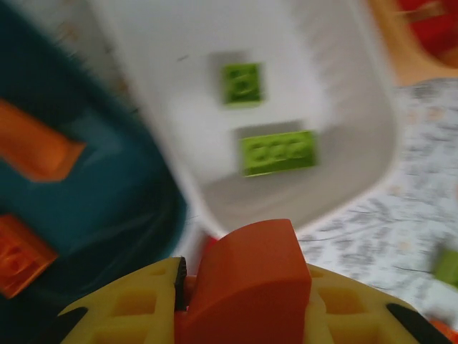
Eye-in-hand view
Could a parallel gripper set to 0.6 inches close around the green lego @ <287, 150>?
no

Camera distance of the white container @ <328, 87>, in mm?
246 millimeters

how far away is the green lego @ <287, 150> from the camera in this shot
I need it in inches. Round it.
9 inches

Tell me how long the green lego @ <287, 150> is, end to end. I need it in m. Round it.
0.06 meters

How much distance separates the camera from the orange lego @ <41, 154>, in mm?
191 millimeters

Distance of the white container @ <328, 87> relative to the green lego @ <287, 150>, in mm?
70 millimeters

